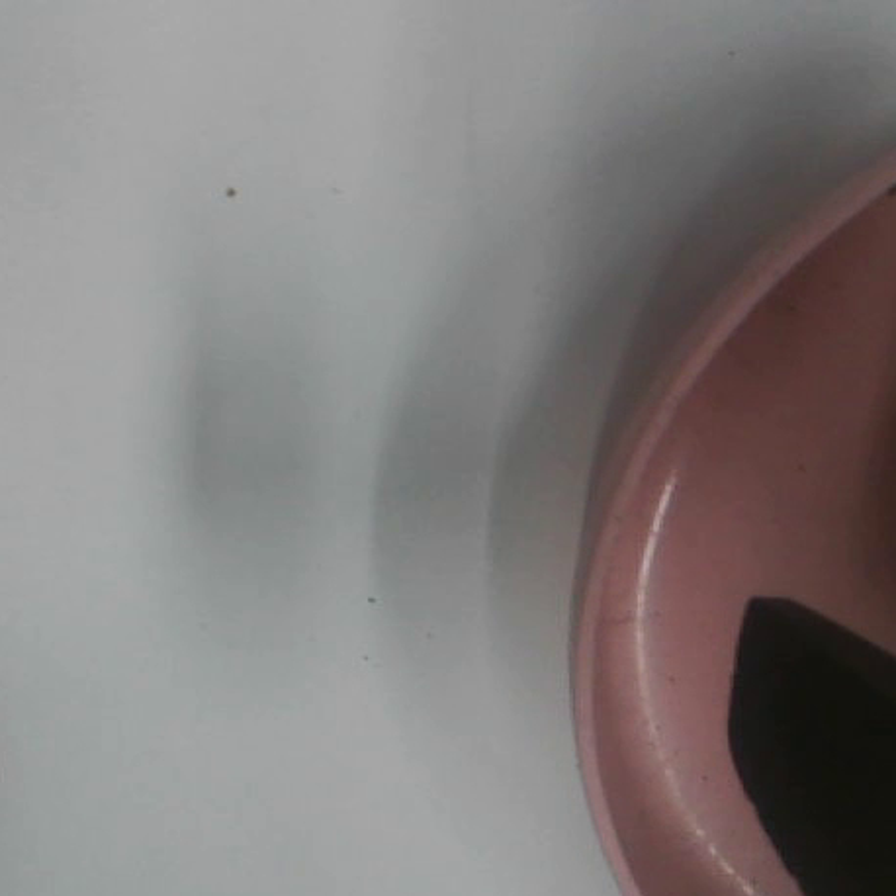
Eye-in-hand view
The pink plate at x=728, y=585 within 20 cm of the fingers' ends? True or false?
True.
